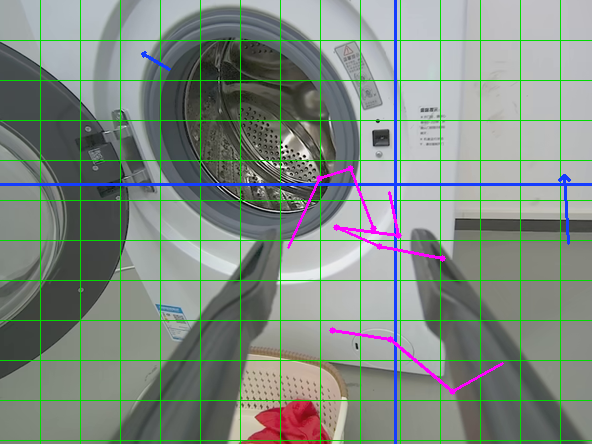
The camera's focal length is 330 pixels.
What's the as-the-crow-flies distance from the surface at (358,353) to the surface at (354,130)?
About 42.5 cm.

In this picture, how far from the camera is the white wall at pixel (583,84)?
About 73.8 cm.

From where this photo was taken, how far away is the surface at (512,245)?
About 92.6 cm.

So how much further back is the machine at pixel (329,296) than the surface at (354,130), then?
About 13.4 cm.

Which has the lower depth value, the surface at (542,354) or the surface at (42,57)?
The surface at (42,57).

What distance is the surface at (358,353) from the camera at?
About 62.4 cm.

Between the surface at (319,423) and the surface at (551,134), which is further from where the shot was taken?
The surface at (551,134).

